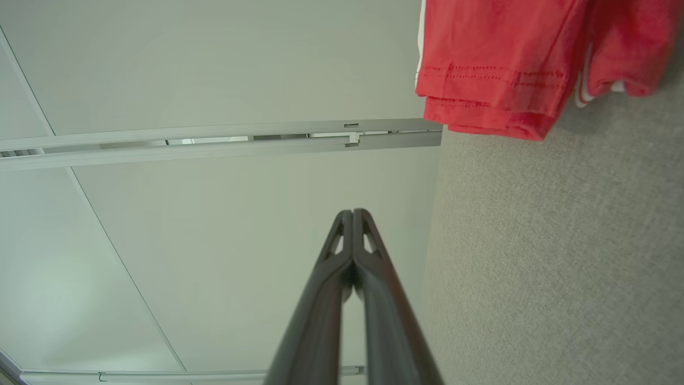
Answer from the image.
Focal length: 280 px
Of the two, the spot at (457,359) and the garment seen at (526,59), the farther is the spot at (457,359).
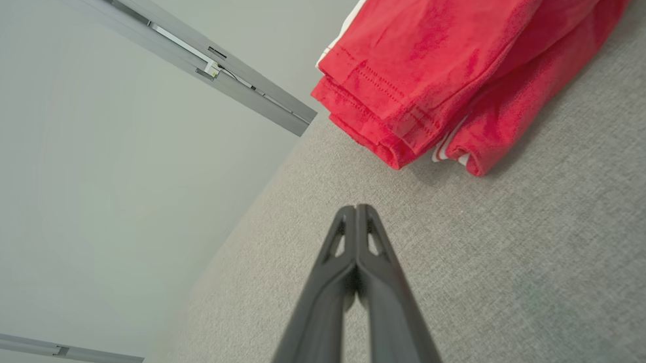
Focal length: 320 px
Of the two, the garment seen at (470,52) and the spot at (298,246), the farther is the spot at (298,246).
